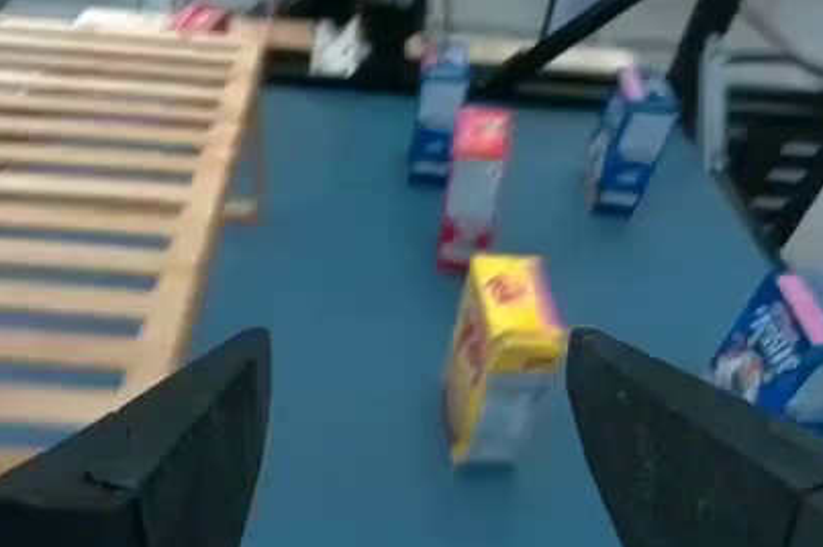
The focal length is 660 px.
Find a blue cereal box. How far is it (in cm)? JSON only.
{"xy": [801, 360], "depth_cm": 37.6}
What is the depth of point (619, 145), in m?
0.590
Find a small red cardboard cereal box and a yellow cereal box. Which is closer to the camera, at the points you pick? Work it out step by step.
Small red cardboard cereal box: pixel (480, 145), depth ~ 49.1 cm
Yellow cereal box: pixel (507, 345), depth ~ 34.9 cm
Depths: 34.9 < 49.1
Answer: yellow cereal box
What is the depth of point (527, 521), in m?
0.401
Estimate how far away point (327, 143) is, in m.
0.689
